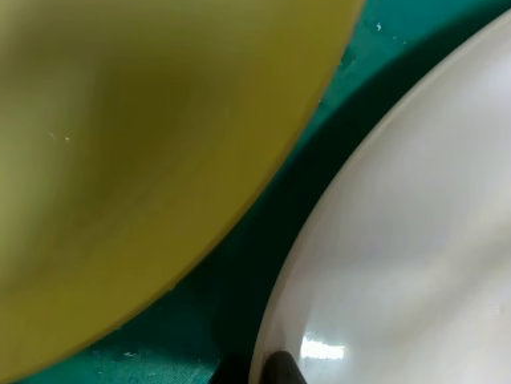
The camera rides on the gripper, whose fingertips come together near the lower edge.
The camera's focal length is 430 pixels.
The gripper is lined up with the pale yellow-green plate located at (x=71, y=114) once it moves 34 mm to the left and 55 mm up.
